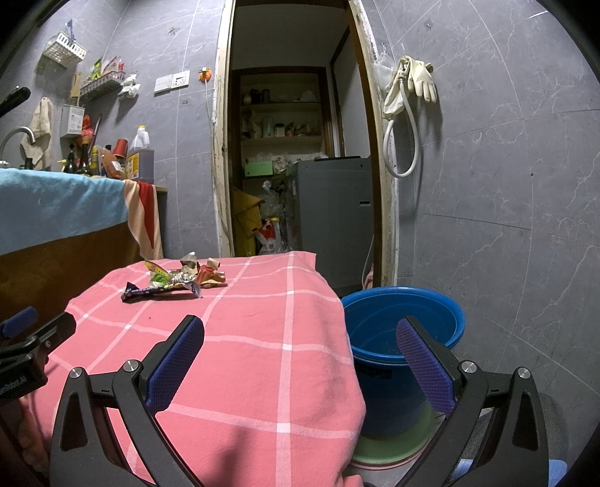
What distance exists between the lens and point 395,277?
100.4 cm

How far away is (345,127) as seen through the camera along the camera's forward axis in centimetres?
177.5

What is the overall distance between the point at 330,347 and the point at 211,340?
0.434ft

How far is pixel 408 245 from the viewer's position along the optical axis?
971 millimetres

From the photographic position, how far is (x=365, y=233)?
1.34 m

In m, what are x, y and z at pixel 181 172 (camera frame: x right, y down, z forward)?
(-0.466, -0.309, 0.808)

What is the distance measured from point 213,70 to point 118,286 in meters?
0.94

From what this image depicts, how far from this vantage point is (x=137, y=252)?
576 millimetres

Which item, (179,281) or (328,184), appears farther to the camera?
(328,184)

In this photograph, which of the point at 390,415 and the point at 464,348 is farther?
the point at 464,348

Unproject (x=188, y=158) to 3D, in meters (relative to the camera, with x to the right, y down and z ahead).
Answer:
(-0.437, -0.367, 0.801)

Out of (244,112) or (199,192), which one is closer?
(199,192)

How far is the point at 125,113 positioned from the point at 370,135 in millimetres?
1185

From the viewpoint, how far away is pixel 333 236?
1310mm

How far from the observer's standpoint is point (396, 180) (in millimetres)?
913

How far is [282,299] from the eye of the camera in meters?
0.31

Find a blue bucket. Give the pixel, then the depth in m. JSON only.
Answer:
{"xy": [374, 324], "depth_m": 0.519}

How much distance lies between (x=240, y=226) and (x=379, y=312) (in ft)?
4.82
